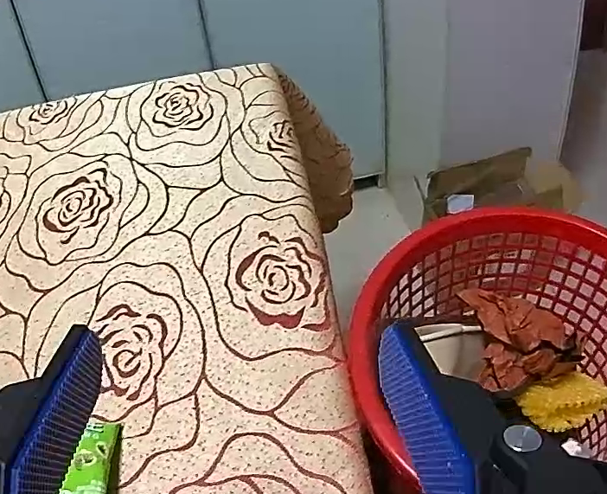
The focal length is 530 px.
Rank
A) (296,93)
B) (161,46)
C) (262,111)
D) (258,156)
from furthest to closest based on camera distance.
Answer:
(161,46) → (296,93) → (262,111) → (258,156)

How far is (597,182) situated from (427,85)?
719 millimetres

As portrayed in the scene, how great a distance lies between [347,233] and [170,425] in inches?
43.19

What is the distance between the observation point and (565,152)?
4.785 feet

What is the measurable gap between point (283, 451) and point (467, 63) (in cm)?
84.0

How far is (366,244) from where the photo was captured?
128.3cm

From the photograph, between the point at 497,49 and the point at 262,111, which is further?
the point at 497,49

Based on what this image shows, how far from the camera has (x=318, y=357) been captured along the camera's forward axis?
0.855 feet

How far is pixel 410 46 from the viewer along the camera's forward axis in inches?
39.34

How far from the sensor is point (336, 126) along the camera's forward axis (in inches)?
48.85

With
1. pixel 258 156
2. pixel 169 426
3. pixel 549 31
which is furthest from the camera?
pixel 549 31

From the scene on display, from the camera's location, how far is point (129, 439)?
233 millimetres

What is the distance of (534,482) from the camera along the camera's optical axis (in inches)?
2.76

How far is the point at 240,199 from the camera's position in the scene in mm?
353

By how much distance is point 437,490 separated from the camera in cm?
8.4

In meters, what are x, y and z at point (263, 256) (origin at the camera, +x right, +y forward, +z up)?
(-0.024, 0.315, -0.006)

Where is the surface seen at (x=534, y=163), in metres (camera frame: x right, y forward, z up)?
(0.501, 1.060, 0.168)

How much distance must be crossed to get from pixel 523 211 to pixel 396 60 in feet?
2.78

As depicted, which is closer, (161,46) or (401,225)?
(161,46)

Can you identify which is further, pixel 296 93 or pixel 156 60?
pixel 156 60

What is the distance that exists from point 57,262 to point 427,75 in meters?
0.83

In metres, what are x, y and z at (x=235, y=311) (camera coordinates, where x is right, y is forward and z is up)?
(-0.036, 0.286, -0.035)

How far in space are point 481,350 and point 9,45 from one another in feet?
3.32
